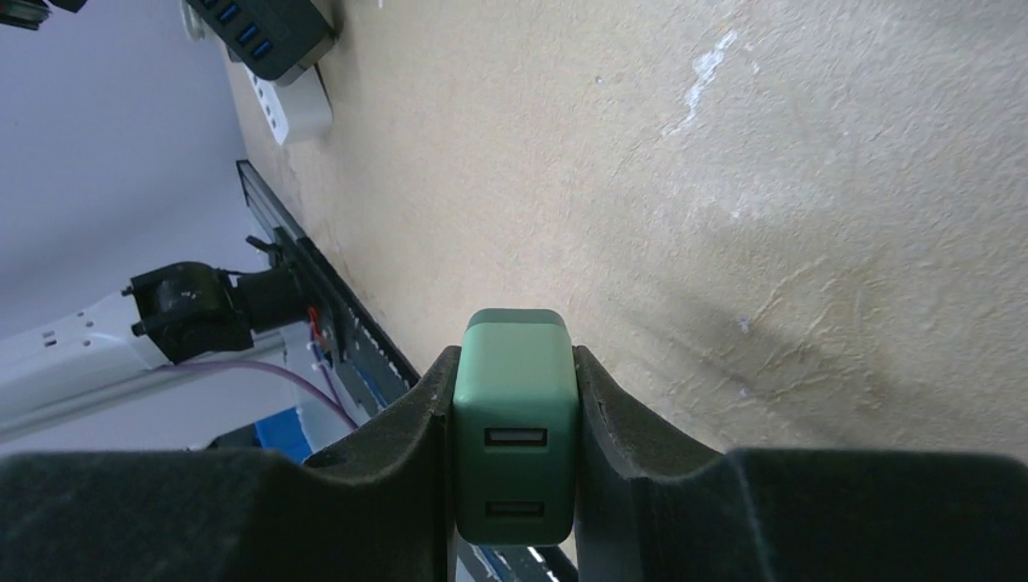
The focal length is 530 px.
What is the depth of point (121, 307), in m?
0.463
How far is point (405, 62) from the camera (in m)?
0.246
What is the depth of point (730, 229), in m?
0.131
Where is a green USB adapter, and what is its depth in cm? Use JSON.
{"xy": [512, 467], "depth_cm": 10.7}
